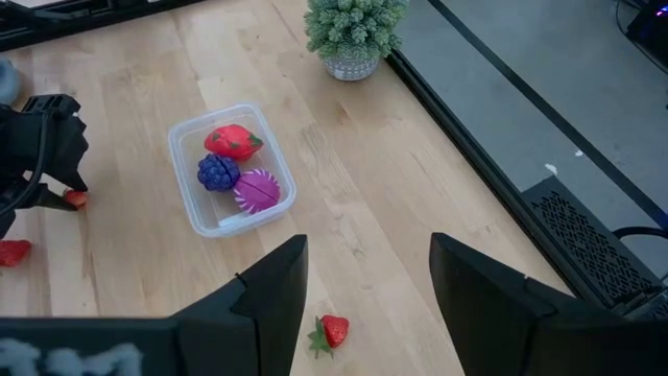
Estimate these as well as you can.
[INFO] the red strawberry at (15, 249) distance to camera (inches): 15
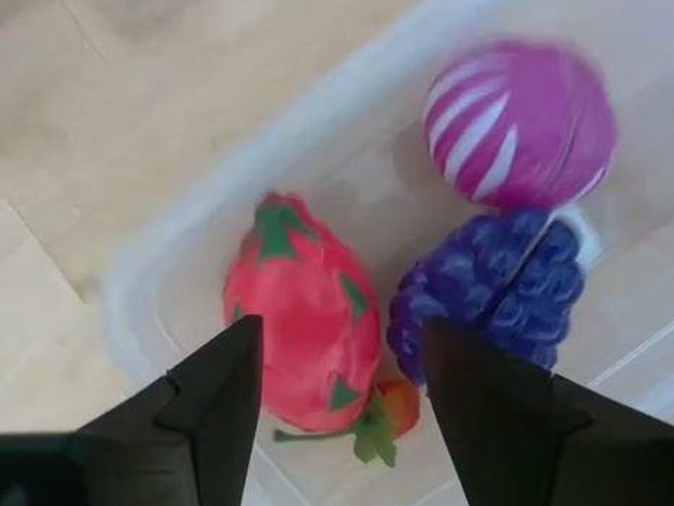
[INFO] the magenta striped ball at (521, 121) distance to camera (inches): 5
